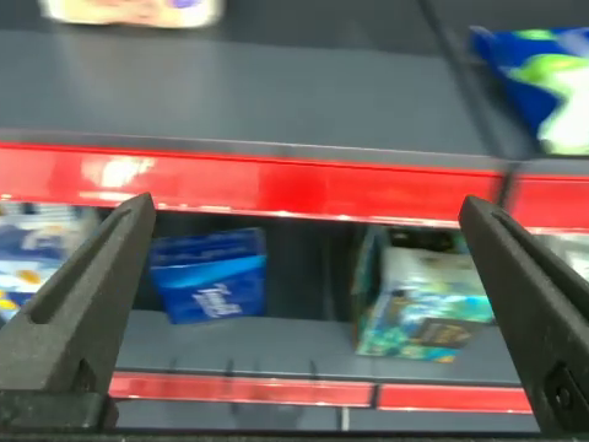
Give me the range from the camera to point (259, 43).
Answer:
Depth: 0.358 m.
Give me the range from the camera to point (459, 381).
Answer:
Depth: 0.606 m.
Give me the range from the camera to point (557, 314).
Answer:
Depth: 0.085 m.
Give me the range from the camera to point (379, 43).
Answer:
Depth: 0.371 m.
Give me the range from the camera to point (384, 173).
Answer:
Depth: 0.263 m.
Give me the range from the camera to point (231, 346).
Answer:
Depth: 0.617 m.
